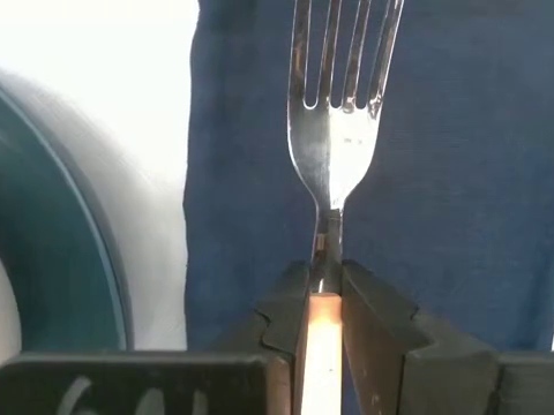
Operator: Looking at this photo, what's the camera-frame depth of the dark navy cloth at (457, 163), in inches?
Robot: 4.8 in
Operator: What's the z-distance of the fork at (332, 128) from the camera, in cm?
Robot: 10.7 cm
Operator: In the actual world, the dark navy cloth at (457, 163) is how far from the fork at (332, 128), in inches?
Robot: 1.8 in
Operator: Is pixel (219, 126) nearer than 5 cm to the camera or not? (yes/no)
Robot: No
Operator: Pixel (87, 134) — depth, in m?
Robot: 0.141 m
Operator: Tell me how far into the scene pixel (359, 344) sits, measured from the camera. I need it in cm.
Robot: 8.1 cm
